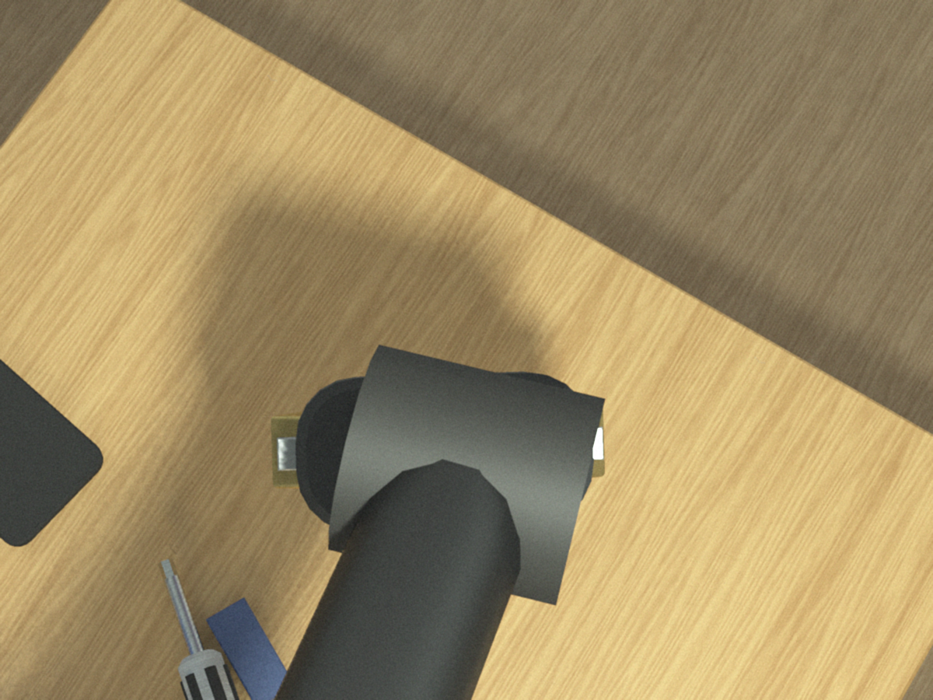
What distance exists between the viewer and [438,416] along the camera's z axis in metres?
0.658

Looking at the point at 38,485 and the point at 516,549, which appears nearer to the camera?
the point at 516,549

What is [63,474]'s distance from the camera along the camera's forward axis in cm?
124.6

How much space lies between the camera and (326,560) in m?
1.241

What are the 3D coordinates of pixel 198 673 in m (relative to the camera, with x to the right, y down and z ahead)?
(-0.140, 0.169, 1.196)

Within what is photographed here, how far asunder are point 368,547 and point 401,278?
2.193 ft

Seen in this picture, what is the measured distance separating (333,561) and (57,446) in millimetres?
163

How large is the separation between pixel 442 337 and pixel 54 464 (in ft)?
0.737

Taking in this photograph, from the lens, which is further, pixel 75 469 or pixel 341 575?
pixel 75 469

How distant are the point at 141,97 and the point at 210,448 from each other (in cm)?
21.6

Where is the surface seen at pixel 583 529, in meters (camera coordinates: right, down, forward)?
(0.064, 0.098, 1.248)

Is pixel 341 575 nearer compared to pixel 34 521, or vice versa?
pixel 341 575

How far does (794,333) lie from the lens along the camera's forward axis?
2290 mm

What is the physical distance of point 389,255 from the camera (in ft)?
4.256

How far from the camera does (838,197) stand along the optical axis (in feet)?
7.666

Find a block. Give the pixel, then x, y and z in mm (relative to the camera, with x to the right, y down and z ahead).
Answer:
(248, 650), at (-115, 159, 1213)

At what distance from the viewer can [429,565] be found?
624mm

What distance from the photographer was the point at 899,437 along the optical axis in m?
1.267
